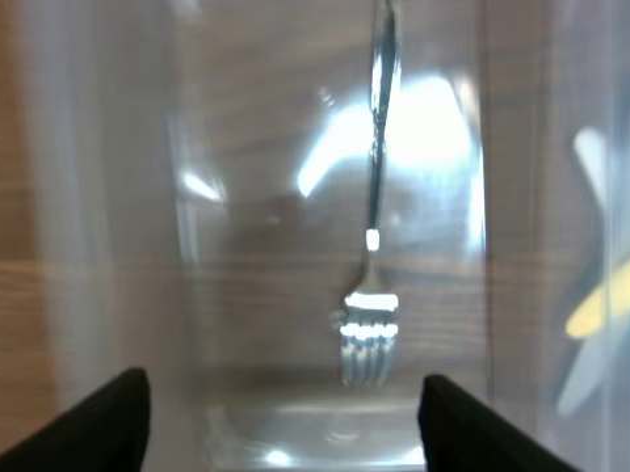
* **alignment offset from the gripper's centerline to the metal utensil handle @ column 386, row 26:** right 5.1 centimetres, up 7.4 centimetres
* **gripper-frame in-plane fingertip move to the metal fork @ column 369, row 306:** right 4.5 centimetres, down 6.3 centimetres
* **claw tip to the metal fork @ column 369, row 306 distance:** 14.4 centimetres
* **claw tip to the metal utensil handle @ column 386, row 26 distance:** 19.3 centimetres
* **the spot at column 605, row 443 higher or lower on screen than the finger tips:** lower
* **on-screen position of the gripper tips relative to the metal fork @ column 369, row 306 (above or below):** below
